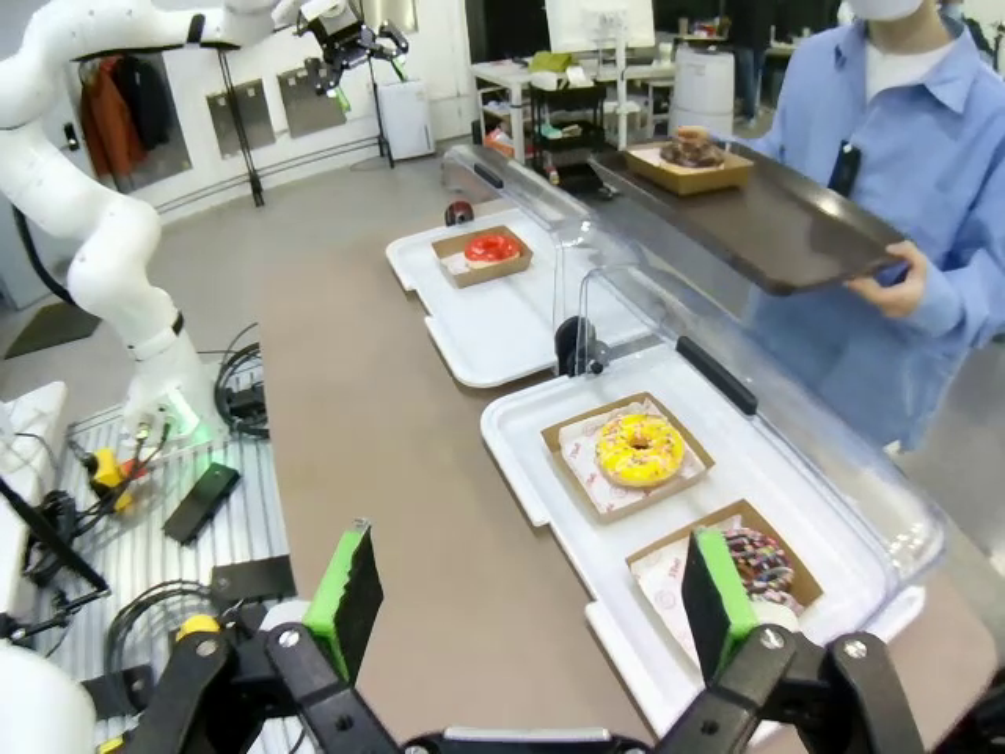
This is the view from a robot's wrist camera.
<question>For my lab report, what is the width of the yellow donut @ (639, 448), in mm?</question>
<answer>92 mm</answer>
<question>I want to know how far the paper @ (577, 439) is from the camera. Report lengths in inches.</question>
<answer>24.8 in</answer>
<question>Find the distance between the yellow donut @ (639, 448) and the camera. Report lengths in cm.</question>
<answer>58.9 cm</answer>
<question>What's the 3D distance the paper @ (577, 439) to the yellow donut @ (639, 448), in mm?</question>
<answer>75 mm</answer>
